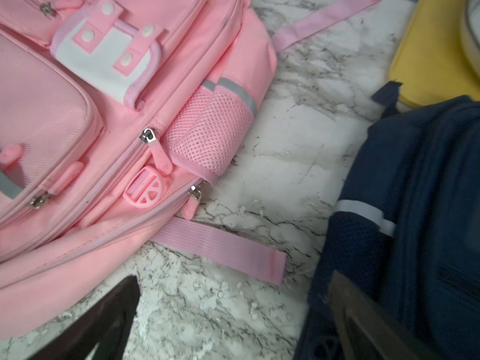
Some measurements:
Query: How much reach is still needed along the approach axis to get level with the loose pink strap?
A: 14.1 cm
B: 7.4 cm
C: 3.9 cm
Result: B: 7.4 cm
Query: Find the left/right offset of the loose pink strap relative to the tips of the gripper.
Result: 1.6 cm left
